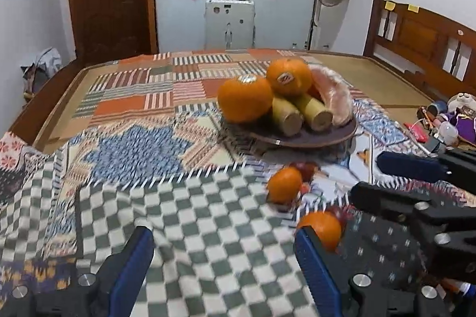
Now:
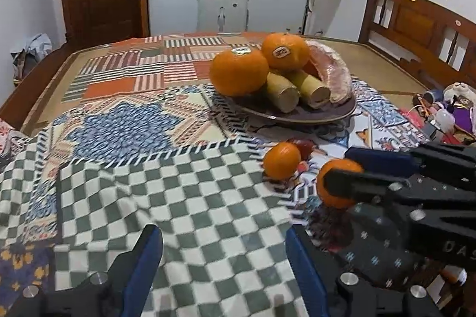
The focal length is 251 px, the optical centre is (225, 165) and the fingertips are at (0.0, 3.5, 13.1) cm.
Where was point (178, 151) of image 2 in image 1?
[190, 175]
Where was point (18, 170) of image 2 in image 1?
[36, 188]
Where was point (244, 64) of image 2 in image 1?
[250, 93]
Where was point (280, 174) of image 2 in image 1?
[282, 196]
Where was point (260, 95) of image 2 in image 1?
[266, 119]
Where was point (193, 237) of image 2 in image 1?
[204, 254]
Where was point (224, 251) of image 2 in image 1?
[232, 267]
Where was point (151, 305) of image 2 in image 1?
[166, 314]
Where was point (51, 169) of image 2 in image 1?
[69, 188]
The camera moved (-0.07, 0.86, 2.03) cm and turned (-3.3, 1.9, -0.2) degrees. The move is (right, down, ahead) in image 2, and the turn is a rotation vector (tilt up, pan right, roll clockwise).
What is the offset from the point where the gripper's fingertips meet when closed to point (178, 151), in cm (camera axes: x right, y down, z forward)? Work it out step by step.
Match in image 1: (190, 175)
Lens distortion: small
With the camera's turn undone = (190, 175) rotated by (3.3, -1.9, 0.2) degrees = (181, 160)
Disparity in y = 160 - 151 = 9 px, too small to triangulate
Depth by eye ≈ 24.9 cm
Right of the camera = (x - centre x) · depth / focal length = (178 - 225) · 24.9 / 251 = -4.7 cm
Down from the camera = (y - centre y) · depth / focal length = (151 - 165) · 24.9 / 251 = -1.4 cm
From the fingertips = (right, down, depth) - fingertips = (-4.7, -1.4, 24.9) - (0.0, 3.5, 13.1) = (-4.7, -4.9, 11.8) cm
Would closing now pinch that exact spot? no
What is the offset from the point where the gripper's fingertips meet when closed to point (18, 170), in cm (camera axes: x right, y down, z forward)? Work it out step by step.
Match in image 1: (36, 188)
Lens distortion: too large to triangulate
Depth by eye ≈ 22.5 cm
Right of the camera ≈ -24.9 cm
Down from the camera ≈ 0.6 cm
From the fingertips = (right, down, depth) - fingertips = (-24.9, 0.6, 22.5) - (0.0, 3.5, 13.1) = (-24.9, -2.9, 9.4) cm
Would closing now pinch that exact spot? no
